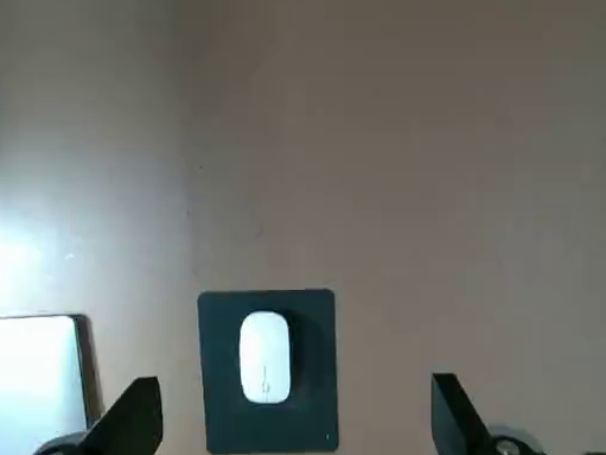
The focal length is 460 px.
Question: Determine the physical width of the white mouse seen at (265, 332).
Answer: 57 mm

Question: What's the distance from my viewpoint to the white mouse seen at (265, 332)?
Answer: 522 mm

